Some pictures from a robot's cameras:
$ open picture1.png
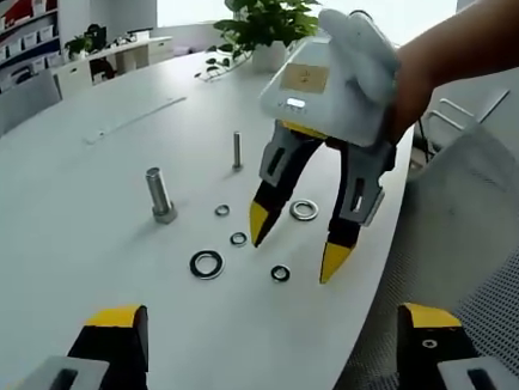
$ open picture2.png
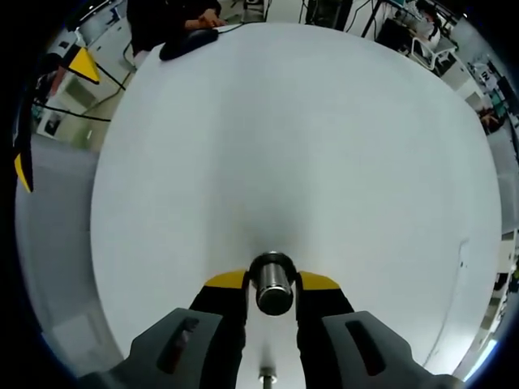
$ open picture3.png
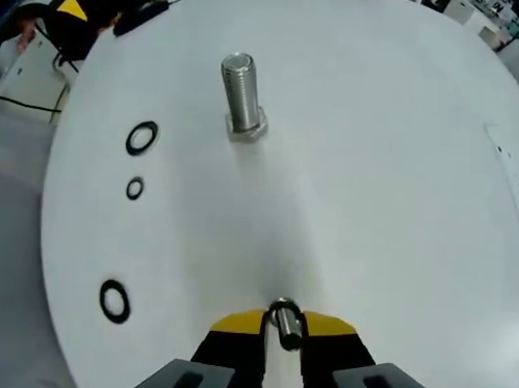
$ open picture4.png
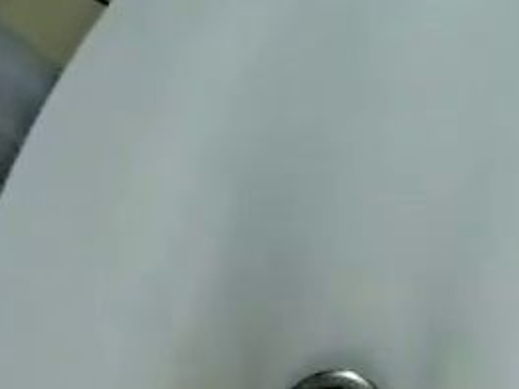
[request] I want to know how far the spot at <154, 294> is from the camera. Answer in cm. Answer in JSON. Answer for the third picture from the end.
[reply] {"answer_cm": 13.1}
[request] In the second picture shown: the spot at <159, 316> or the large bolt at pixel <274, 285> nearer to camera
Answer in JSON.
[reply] {"answer": "large bolt at pixel <274, 285>"}
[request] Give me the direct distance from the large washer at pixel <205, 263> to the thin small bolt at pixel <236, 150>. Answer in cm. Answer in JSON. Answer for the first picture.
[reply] {"answer_cm": 17.5}
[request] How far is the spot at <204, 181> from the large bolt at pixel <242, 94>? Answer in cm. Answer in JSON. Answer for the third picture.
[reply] {"answer_cm": 6.7}
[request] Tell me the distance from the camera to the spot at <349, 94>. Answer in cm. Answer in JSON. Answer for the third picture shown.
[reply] {"answer_cm": 17.7}
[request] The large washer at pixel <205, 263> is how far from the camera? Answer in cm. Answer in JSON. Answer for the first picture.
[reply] {"answer_cm": 24.2}
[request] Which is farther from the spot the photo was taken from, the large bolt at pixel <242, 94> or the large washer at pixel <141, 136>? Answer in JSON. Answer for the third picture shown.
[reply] {"answer": "large washer"}
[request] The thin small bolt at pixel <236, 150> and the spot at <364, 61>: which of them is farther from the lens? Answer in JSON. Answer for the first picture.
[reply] {"answer": "thin small bolt at pixel <236, 150>"}
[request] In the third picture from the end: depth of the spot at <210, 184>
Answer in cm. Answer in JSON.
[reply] {"answer_cm": 14.9}
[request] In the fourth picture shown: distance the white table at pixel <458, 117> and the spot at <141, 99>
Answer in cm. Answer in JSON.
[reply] {"answer_cm": 12.9}
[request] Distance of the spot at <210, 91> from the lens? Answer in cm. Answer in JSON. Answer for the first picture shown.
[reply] {"answer_cm": 67.6}
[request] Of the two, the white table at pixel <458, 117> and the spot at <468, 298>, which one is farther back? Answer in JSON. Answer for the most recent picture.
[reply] {"answer": "white table at pixel <458, 117>"}
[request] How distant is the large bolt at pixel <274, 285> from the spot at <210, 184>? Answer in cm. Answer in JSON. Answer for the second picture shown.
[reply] {"answer_cm": 10.5}
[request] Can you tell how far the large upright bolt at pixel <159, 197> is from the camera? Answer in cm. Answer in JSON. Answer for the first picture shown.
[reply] {"answer_cm": 26.6}
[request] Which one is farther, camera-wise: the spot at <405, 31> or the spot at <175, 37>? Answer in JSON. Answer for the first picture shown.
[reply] {"answer": "spot at <175, 37>"}
